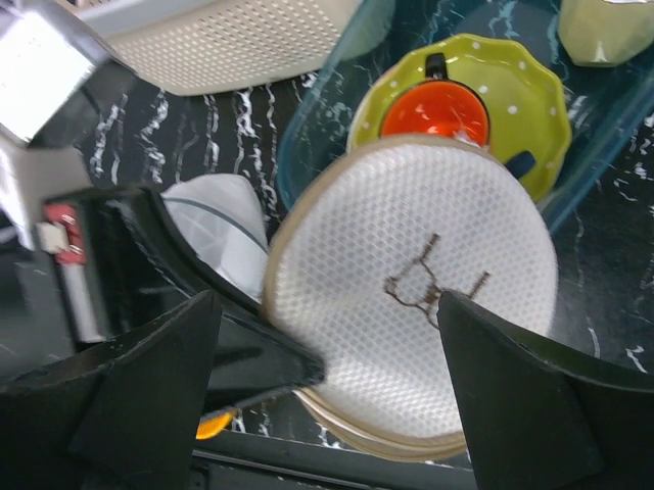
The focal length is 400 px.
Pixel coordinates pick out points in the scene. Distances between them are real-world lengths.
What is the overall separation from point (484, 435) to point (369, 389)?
4.01 inches

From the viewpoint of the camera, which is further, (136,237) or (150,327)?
(136,237)

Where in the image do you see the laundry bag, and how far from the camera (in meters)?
(409, 296), 0.195 meters

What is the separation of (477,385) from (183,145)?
1.803 ft

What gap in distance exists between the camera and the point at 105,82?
140 millimetres

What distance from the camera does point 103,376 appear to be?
0.246ft

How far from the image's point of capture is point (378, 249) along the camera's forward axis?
0.183 m

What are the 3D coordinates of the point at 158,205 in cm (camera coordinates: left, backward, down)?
(7.3, -16.9, -1.9)

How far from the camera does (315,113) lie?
1.321ft

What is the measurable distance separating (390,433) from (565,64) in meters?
0.368

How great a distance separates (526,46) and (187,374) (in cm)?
42.8

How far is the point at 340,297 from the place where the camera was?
0.615 feet

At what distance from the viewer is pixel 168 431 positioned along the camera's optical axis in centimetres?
10.2

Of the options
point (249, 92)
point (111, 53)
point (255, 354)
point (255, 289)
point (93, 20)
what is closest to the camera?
point (111, 53)

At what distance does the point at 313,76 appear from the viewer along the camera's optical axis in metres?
0.485

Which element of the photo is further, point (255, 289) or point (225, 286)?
point (255, 289)

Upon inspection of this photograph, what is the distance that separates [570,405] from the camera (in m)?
0.067

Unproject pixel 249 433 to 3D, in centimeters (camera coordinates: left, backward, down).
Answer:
(9.9, -48.4, 22.4)
